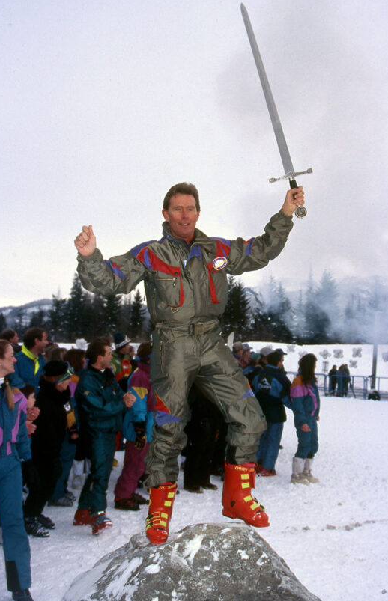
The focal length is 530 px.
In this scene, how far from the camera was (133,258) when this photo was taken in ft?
12.0

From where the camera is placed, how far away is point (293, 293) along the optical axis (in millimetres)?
69876

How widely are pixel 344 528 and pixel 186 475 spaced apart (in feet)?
8.63

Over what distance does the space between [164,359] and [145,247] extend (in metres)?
0.79

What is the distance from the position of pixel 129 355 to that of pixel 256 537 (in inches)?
280

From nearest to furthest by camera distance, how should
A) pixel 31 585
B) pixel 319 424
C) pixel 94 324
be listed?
pixel 31 585 < pixel 319 424 < pixel 94 324

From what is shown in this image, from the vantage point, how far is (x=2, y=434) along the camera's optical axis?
4654 millimetres

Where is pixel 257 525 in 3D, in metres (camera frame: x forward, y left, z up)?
(3.62, -0.44, -1.55)

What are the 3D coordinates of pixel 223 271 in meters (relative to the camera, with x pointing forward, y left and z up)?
(3.82, -0.21, 0.21)

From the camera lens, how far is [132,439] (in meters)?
7.00

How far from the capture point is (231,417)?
3.62 m

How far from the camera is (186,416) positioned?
11.8 feet

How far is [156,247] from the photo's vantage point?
12.3 feet

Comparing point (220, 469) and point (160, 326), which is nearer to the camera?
point (160, 326)

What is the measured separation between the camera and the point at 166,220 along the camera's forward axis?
3894 mm

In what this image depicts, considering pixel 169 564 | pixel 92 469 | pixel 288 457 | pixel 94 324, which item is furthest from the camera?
pixel 94 324

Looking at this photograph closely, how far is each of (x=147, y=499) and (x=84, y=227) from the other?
18.3ft

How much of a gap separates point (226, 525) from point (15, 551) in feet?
6.81

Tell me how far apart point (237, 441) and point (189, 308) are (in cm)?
97

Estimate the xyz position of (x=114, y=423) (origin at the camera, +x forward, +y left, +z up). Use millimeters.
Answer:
(6708, 993, -1556)

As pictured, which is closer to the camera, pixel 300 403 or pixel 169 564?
pixel 169 564

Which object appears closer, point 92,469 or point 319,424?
point 92,469

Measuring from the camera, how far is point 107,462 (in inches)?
262
